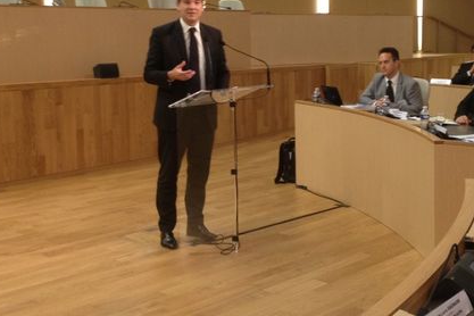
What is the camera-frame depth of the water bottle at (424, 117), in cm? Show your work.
Opposite edges: (424, 105), (426, 130)
Physical size across the line of sight ≈ 19.0 cm
Size in pixels = sqrt((426 - 424)^2 + (130 - 105)^2) = 25 px
Focal length ≈ 670 px
Depth = focal length * physical size / size in pixels = 670 * 19.0 / 25 = 509.2 cm
